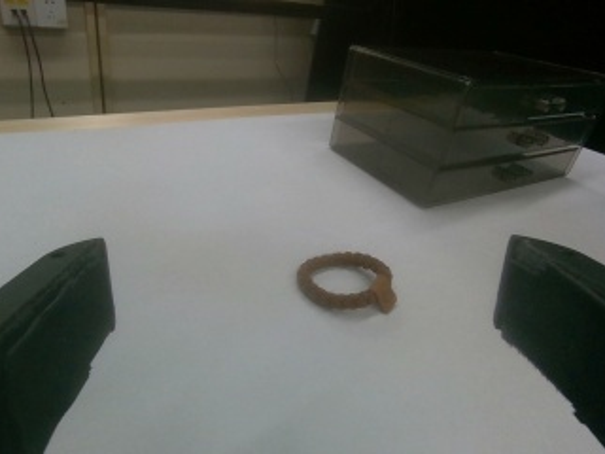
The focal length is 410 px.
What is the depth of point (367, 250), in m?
0.280
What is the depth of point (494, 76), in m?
0.327
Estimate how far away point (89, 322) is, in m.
0.083
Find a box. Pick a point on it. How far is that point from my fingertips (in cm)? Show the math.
Where the fingertips would meet: pixel (297, 254), depth ≈ 11.4 cm
Box: pixel (464, 123), depth ≈ 30.9 cm
Forward = object depth - fingertip depth = 30.9 - 11.4 = 19.5 cm
Right of the fingertips ≈ 14.2 cm
Down from the fingertips ≈ -8.6 cm
Straight-line distance = √(forward² + right² + down²) = √(19.5² + 14.2² + (-8.6)²) = 25.6 cm
